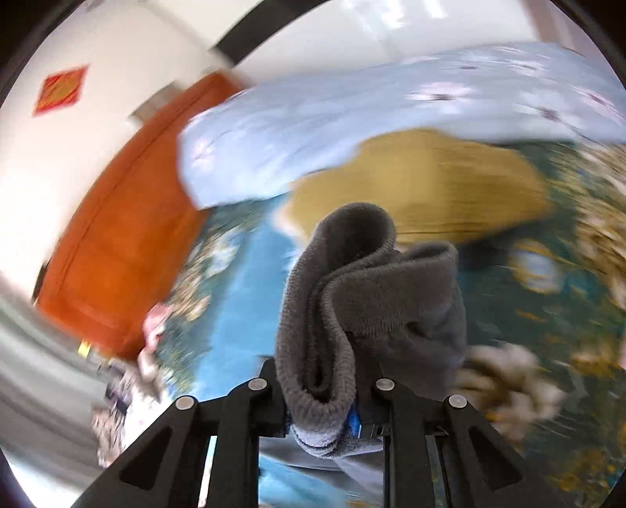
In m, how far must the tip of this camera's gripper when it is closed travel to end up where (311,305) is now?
0.042

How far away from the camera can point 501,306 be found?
25.7cm

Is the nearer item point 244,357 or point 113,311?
point 244,357

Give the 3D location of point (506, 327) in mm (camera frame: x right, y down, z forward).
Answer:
(262, 78, 239)

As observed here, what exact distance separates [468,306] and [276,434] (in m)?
0.327

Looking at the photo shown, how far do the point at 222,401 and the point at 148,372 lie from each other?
0.934m

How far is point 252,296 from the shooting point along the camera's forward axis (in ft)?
1.939

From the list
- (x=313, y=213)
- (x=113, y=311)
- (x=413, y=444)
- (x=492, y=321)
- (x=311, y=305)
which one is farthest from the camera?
(x=113, y=311)

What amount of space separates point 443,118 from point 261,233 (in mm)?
602

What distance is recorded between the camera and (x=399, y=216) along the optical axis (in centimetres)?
31.5

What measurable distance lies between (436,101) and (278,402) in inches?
28.78

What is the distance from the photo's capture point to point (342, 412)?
66 millimetres

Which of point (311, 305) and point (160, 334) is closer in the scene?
point (311, 305)

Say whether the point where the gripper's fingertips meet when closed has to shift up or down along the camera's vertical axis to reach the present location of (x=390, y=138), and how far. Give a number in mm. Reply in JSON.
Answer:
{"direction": "up", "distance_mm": 266}

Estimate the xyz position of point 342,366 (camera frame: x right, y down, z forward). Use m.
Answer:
(0.010, 0.033, 0.076)

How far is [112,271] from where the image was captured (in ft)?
2.465

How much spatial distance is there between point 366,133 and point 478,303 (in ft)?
1.736

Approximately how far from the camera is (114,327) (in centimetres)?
75.2

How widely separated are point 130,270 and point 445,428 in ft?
3.646

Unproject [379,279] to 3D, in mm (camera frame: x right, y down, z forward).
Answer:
(28, 5, 98)

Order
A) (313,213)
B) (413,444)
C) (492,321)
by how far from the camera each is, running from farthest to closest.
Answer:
(313,213)
(492,321)
(413,444)

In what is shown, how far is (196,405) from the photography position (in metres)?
0.063

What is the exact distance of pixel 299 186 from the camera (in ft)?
1.510

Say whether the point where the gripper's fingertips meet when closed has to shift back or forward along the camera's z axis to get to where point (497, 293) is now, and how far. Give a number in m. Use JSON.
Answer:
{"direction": "forward", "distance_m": 0.141}

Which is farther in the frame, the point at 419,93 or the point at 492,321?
the point at 419,93

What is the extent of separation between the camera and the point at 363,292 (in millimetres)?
97

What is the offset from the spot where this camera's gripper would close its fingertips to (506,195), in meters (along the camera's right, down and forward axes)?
(0.266, -0.138, 0.112)
